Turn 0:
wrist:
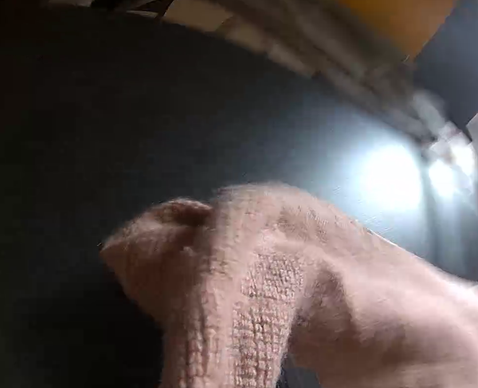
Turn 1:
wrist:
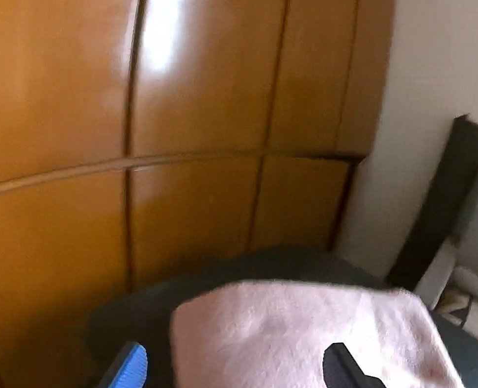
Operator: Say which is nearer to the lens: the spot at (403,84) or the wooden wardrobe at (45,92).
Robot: The wooden wardrobe at (45,92).
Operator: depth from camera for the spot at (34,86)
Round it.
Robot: 0.39 metres.
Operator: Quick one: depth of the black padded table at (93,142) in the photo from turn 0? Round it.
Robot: 0.20 metres.
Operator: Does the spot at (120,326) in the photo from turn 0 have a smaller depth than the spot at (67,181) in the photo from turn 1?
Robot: Yep.
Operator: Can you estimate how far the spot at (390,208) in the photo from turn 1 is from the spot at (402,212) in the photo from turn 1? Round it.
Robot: 0.06 metres.
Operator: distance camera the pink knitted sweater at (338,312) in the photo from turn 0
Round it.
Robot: 0.13 metres.
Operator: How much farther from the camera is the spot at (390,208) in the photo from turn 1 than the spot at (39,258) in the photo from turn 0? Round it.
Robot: 0.99 metres.
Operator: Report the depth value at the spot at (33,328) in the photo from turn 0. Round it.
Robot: 0.12 metres.
